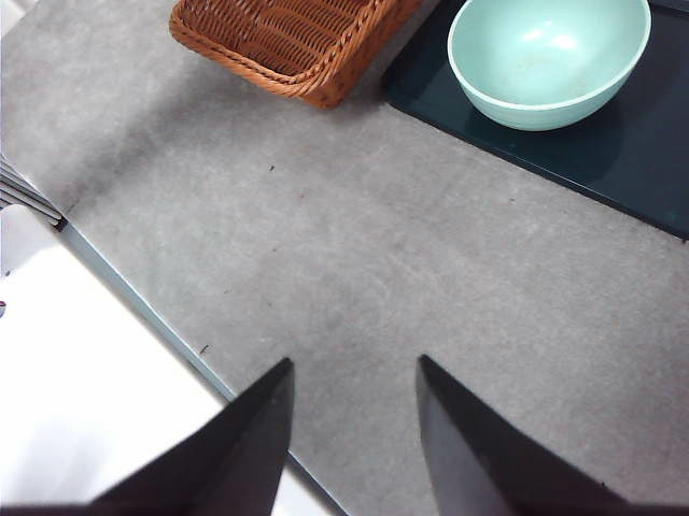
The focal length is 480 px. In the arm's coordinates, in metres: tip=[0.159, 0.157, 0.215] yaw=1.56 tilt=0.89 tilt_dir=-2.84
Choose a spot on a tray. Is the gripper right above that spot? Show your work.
Tray: at (622, 156)
Going straight down, the gripper lands at: (466, 444)
Offset right in the image: about 0.117 m
Offset up in the image: about 0.173 m
Image right, in the arm's axes = (cos(yaw), sin(yaw)) = (cos(1.56), sin(1.56)) = (0.011, 1.000)
Image up, in the arm's axes = (-sin(yaw), cos(yaw)) = (-1.000, 0.011)
Move = offset right * image right + offset up * image up = 0.117 * (0.011, 1.000) + 0.173 * (-1.000, 0.011) = (-0.172, 0.119) m
New position = tip + move = (0.159, 0.157) + (-0.172, 0.119) = (-0.013, 0.276) m
Distance to move = sqrt((-0.172)^2 + 0.119^2) = 0.209 m
Lined up (within 0.02 m)? 0.209 >= 0.02, so no
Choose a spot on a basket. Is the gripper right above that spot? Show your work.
Basket: at (305, 48)
Going straight down, the gripper lands at: (466, 444)
Offset right in the image: about -0.109 m
Offset up in the image: about 0.332 m
Image right, in the arm's axes = (cos(yaw), sin(yaw)) = (cos(1.56), sin(1.56)) = (0.011, 1.000)
Image up, in the arm's axes = (-sin(yaw), cos(yaw)) = (-1.000, 0.011)
Move = offset right * image right + offset up * image up = -0.109 * (0.011, 1.000) + 0.332 * (-1.000, 0.011) = (-0.333, -0.105) m
New position = tip + move = (0.159, 0.157) + (-0.333, -0.105) = (-0.174, 0.052) m
Distance to move = sqrt((-0.333)^2 + (-0.105)^2) = 0.349 m
Lined up (within 0.02 m)? 0.349 >= 0.02, so no
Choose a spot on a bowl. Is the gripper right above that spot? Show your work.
Bowl: at (536, 63)
Going straight down, the gripper lands at: (466, 444)
Offset right in the image: about 0.076 m
Offset up in the image: about 0.259 m
Image right, in the arm's axes = (cos(yaw), sin(yaw)) = (cos(1.56), sin(1.56)) = (0.011, 1.000)
Image up, in the arm's axes = (-sin(yaw), cos(yaw)) = (-1.000, 0.011)
Move = offset right * image right + offset up * image up = 0.076 * (0.011, 1.000) + 0.259 * (-1.000, 0.011) = (-0.258, 0.079) m
New position = tip + move = (0.159, 0.157) + (-0.258, 0.079) = (-0.099, 0.236) m
Distance to move = sqrt((-0.258)^2 + 0.079^2) = 0.270 m
Lined up (within 0.02 m)? 0.270 >= 0.02, so no
